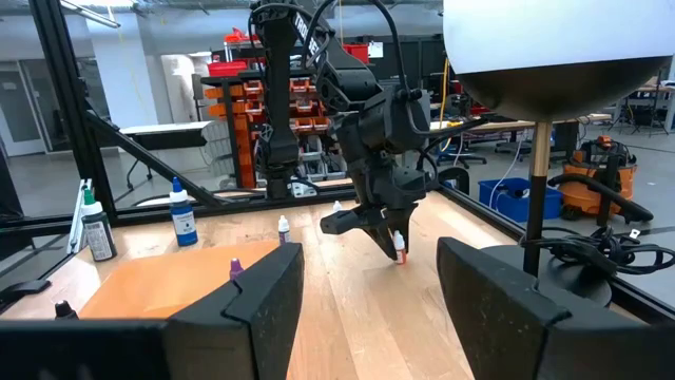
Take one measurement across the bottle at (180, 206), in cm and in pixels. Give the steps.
True size ≈ 11.8 cm
Opposite edges: (174, 177), (188, 243)
Size in pixels = √((188 - 174)² + (243 - 177)²) = 67 px
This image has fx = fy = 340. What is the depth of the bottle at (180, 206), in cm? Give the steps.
Distance from the camera = focal length × true size / size in pixels = 340 × 11.8 / 67 = 59.9 cm
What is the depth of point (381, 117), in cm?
39.3
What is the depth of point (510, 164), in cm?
357.1
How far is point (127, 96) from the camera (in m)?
4.461
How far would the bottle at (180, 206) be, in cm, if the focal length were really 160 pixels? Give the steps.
Distance from the camera = focal length × true size / size in pixels = 160 × 11.8 / 67 = 28.2 cm
